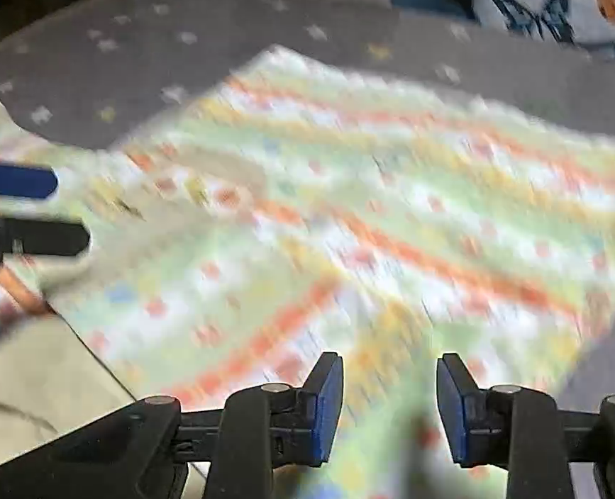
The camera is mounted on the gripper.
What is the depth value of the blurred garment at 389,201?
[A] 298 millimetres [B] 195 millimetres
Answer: [A] 298 millimetres
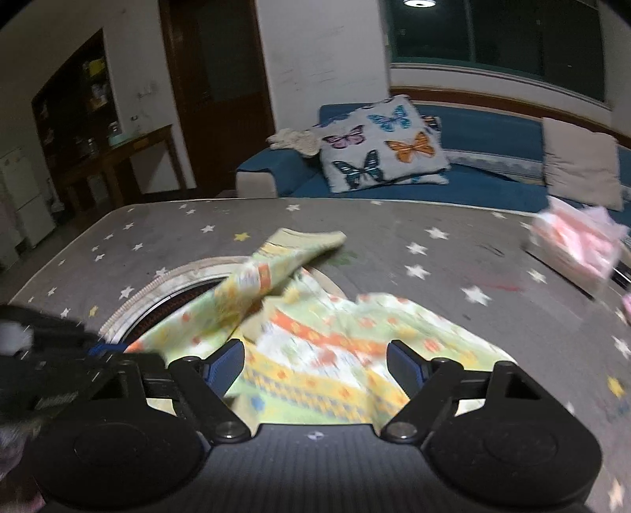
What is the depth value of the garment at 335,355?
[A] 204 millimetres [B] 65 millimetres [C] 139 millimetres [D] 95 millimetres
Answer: [A] 204 millimetres
